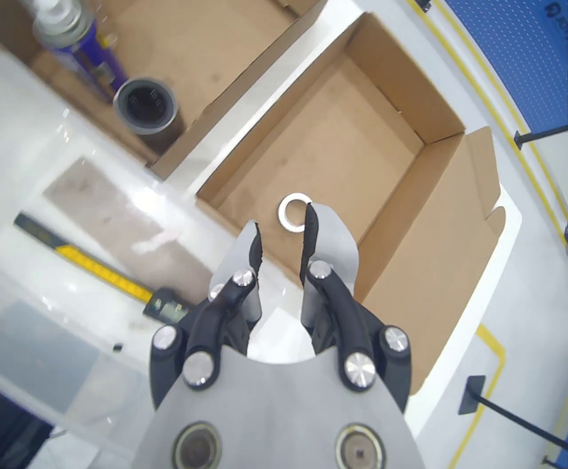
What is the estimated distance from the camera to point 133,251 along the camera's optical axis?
231 millimetres

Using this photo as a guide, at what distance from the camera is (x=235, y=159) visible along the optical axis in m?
0.232

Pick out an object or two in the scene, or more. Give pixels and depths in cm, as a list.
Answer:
- metal washer [292, 212]: 28.4 cm

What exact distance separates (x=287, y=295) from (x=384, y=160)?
248 millimetres

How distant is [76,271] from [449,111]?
1.656 ft

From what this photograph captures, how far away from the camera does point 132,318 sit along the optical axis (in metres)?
0.231

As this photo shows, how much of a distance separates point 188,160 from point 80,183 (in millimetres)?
116

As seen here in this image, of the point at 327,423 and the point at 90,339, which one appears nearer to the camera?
the point at 327,423

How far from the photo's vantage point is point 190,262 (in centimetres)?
24.8

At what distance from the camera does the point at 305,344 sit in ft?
0.960

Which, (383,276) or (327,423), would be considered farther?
(383,276)

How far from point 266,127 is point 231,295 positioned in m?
0.220

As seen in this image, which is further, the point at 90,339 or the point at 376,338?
the point at 90,339

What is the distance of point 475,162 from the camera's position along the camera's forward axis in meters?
0.314

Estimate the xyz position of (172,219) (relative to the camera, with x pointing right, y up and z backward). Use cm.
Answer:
(-12.8, 0.7, -24.3)

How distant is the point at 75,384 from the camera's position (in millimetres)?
214

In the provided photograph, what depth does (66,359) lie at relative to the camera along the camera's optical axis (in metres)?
0.211

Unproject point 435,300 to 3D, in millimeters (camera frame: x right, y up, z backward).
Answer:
(249, -123, -338)
